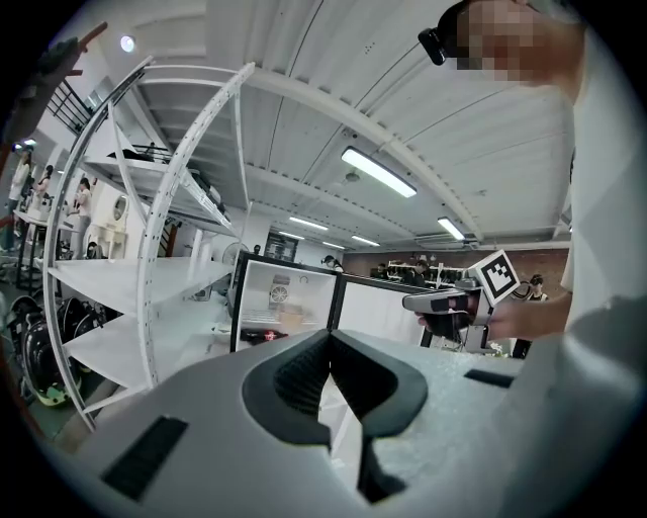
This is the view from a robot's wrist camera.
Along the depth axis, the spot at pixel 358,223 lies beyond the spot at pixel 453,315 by 13.7 feet.
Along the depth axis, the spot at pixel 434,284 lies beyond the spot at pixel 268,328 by 9.8 feet.
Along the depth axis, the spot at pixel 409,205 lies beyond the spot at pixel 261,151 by 2.5 feet.
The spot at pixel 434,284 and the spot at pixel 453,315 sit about 14.8 feet from each other.
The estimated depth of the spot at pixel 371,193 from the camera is 9.5 feet.
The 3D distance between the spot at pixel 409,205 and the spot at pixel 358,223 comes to 5.5 feet.
